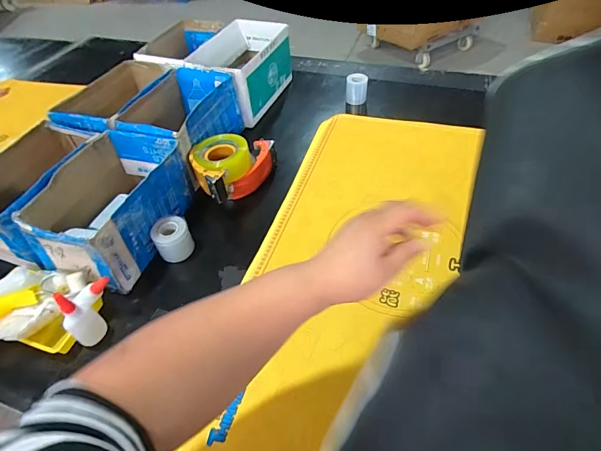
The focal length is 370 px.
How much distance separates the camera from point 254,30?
1160 mm

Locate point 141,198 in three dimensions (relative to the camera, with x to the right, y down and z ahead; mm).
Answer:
(-282, -49, 660)

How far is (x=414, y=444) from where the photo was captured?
1.244 ft

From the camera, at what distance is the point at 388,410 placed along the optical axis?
0.39 metres

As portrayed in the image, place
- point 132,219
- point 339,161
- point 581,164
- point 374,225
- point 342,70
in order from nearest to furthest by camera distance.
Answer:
point 374,225
point 581,164
point 132,219
point 339,161
point 342,70

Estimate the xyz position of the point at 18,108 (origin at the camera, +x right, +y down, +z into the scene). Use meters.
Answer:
(-0.815, -0.337, 1.072)

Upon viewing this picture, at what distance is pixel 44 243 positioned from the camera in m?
0.62

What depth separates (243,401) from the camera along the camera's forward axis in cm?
49.0

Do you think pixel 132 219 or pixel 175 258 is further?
pixel 175 258

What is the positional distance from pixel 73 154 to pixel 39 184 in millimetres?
90

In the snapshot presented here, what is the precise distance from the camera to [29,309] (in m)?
0.59

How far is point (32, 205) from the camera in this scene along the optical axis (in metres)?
0.64

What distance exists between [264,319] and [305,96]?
95.2 centimetres

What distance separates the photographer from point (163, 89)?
916mm

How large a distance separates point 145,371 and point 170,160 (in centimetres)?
49.8

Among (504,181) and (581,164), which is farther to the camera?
(504,181)

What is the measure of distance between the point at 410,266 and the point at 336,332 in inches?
6.90

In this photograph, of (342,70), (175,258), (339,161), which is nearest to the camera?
(175,258)

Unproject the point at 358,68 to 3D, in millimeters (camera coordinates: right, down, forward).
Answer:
(192, -524, 1238)

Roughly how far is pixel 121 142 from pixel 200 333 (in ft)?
1.98

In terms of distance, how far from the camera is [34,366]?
616 millimetres

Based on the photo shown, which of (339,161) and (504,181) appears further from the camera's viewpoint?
(339,161)

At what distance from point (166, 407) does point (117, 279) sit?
0.42 meters
